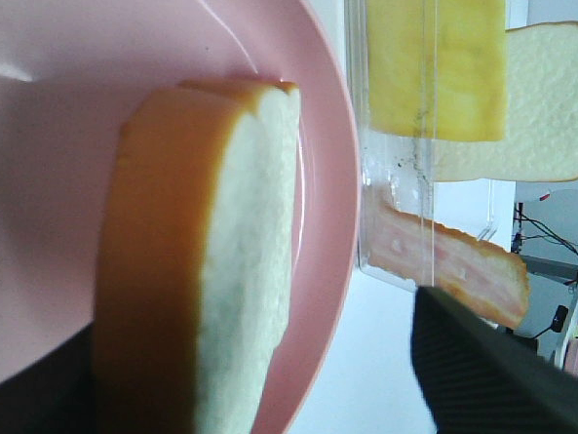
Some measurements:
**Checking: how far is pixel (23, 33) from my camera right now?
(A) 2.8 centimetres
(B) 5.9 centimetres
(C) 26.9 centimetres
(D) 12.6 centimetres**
D

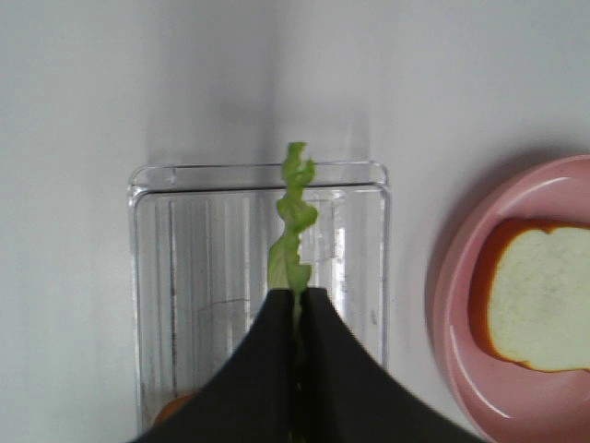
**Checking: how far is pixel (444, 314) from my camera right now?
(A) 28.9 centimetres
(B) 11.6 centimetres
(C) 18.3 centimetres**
A

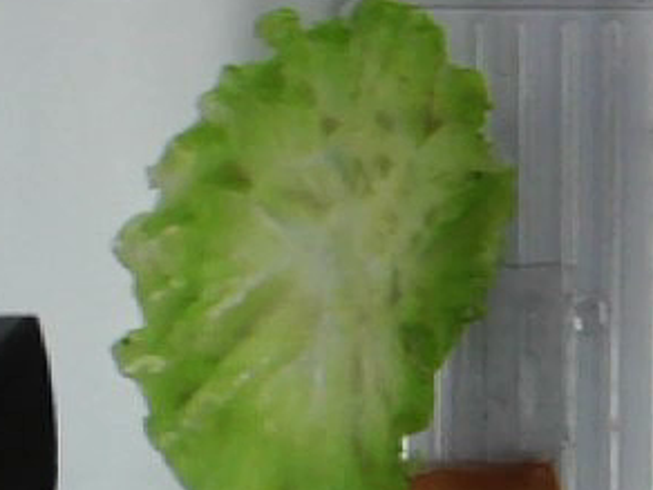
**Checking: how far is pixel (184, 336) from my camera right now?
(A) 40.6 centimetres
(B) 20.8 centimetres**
B

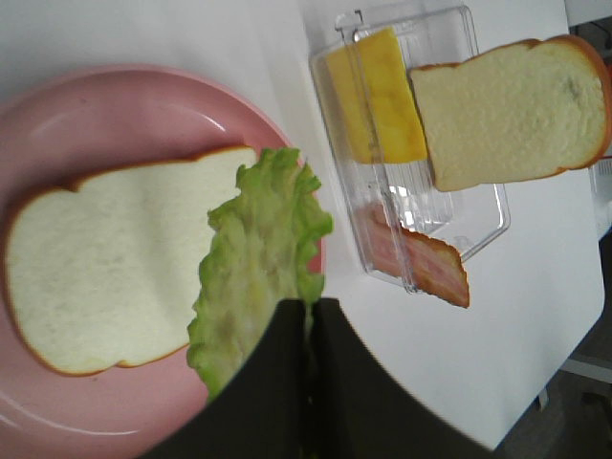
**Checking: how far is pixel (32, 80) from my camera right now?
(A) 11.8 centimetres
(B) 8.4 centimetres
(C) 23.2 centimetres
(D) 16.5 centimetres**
C

